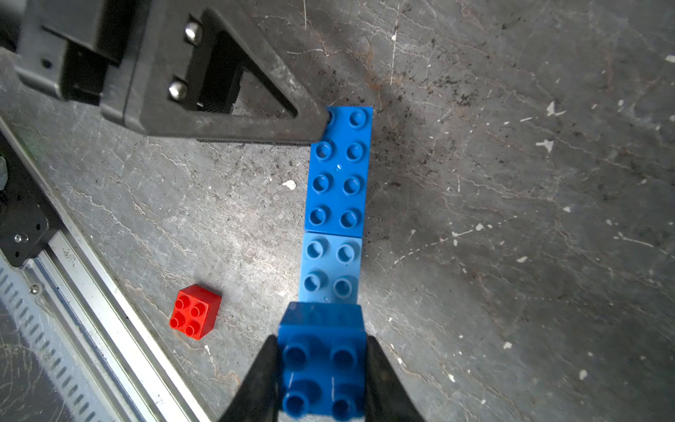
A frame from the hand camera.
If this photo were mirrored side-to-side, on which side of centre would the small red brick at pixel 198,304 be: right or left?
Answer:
Right.
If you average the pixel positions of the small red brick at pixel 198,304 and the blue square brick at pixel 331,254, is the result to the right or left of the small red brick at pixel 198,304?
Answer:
Right.
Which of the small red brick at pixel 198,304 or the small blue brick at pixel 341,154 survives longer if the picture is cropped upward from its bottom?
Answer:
The small blue brick.
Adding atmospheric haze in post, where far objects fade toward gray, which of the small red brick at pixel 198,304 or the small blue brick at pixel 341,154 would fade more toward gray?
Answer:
The small red brick.
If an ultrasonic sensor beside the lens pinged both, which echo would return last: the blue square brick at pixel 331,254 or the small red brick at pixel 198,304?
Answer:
The small red brick.
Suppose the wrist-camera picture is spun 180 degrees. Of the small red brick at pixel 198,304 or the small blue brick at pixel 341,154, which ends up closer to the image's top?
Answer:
The small red brick.
